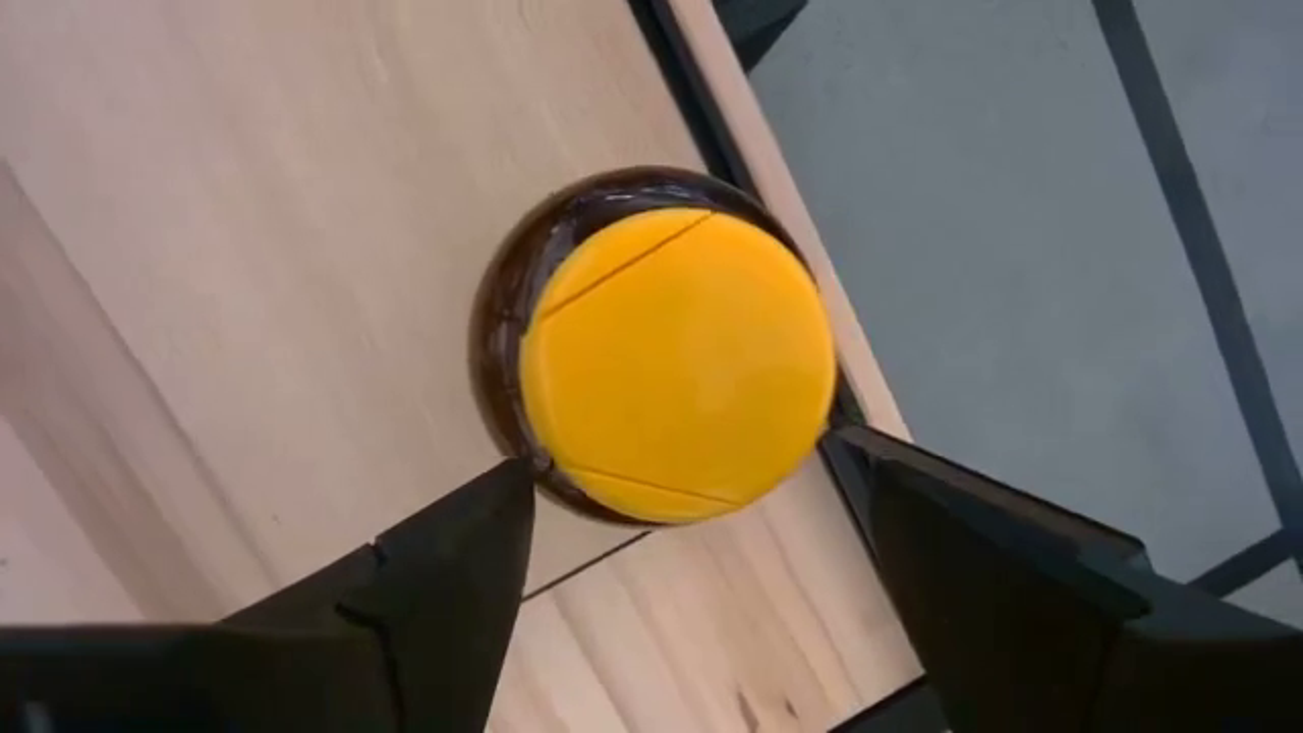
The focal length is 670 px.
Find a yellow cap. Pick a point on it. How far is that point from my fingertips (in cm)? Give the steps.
Where the fingertips would meet: pixel (709, 482), depth ~ 10.9 cm
Yellow cap: pixel (681, 363), depth ~ 9.4 cm
Ahead = object depth - fingertip depth = 9.4 - 10.9 = -1.5 cm
Right of the fingertips ~ -0.6 cm
Down from the fingertips ~ -1.9 cm
Straight-line distance = sqrt(ahead**2 + right**2 + down**2) = sqrt((-1.5)**2 + (-0.6)**2 + (-1.9)**2) = 2.5 cm
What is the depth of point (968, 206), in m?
1.153
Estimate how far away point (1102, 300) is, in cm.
120.5
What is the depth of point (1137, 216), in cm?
119.7
